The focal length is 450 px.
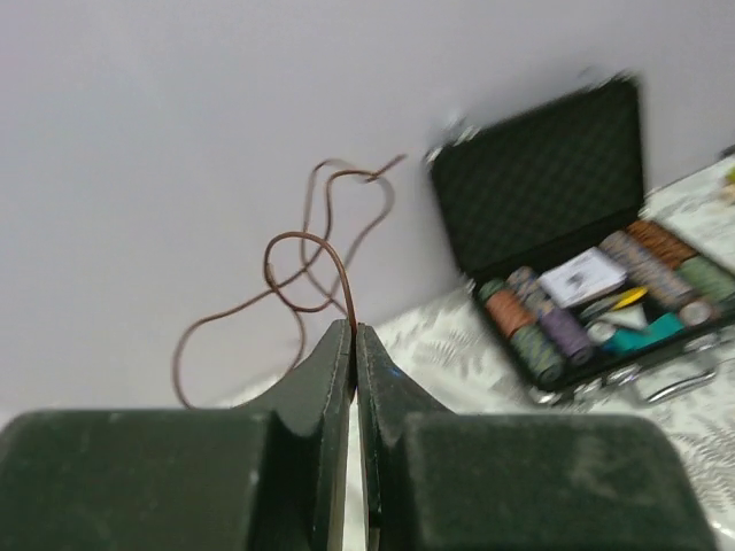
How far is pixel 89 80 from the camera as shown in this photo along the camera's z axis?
438 mm

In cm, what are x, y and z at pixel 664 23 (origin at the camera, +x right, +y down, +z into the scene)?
(40.9, -34.3, 59.6)

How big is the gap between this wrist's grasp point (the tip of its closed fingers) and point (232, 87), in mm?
423

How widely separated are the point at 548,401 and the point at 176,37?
21.82 inches

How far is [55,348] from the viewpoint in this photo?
0.581 meters

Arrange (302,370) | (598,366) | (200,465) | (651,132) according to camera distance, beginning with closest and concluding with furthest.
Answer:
(200,465)
(302,370)
(598,366)
(651,132)

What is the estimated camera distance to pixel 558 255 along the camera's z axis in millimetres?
663

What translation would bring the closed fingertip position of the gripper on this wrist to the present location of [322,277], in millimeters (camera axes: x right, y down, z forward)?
(-51, -22, 501)

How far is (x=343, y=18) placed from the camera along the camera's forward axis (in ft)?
1.574

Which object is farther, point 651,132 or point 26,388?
point 651,132

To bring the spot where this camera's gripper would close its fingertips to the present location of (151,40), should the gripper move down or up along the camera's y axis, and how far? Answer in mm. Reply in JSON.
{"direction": "up", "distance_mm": 252}

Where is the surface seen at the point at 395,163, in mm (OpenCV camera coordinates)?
(49, -152, 590)

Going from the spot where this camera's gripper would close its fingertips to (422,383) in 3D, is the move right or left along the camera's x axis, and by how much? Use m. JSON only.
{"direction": "right", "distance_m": 0.082}

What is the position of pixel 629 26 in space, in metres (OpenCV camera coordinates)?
(0.356, -0.332, 0.583)

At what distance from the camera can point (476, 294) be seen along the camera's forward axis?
25.83 inches

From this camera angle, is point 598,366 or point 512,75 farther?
point 512,75

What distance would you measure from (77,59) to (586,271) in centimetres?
65.6

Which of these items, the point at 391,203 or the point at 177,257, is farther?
the point at 391,203

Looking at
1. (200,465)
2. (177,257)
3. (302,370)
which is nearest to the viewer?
(200,465)

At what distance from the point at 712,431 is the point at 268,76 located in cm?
60.4

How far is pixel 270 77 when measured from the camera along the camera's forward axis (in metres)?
0.488

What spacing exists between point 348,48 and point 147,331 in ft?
1.451

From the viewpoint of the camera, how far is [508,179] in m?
0.617

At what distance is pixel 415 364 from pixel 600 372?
22.2 centimetres

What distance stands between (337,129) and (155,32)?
8.33 inches

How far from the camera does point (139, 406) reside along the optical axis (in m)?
0.676

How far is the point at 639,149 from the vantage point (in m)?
0.625
